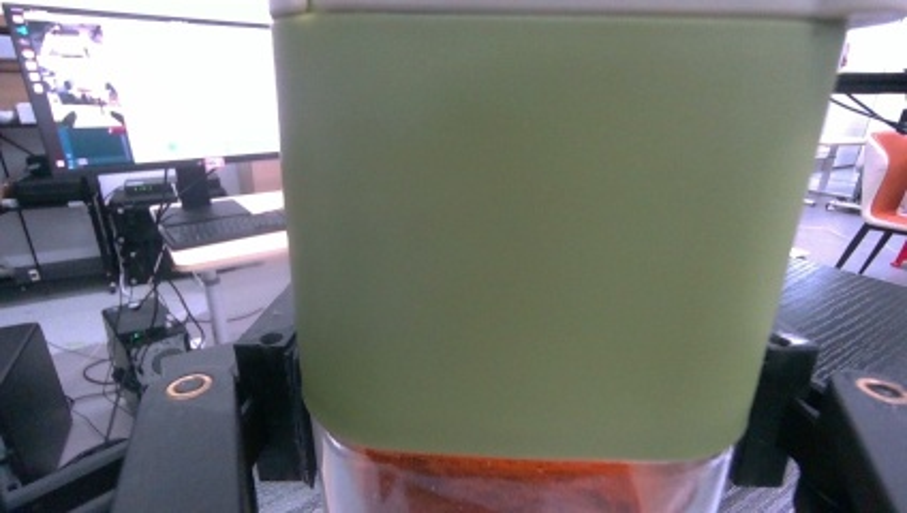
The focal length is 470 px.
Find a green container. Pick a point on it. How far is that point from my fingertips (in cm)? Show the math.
Where the fingertips would meet: at (496, 283), depth ≈ 11.2 cm
Green container: at (548, 165), depth ≈ 5.2 cm
Ahead = object depth - fingertip depth = 5.2 - 11.2 = -6.0 cm
Right of the fingertips ≈ 0.0 cm
Down from the fingertips ≈ -1.7 cm
Straight-line distance = √(ahead² + right² + down²) = √((-6.0)² + 0.0² + (-1.7)²) = 6.2 cm
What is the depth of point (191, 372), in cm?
7.4
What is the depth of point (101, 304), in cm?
216.7
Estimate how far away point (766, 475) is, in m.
0.081
